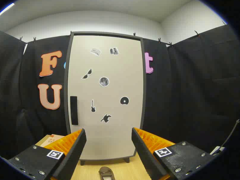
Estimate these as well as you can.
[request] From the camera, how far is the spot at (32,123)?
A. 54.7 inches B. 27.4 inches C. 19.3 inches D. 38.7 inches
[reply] B.
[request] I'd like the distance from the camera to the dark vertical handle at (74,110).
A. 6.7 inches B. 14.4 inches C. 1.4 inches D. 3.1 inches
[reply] B.
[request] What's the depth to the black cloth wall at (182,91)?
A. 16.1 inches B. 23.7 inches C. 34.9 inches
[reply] C.
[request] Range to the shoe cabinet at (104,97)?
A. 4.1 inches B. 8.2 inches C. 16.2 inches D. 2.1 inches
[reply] C.
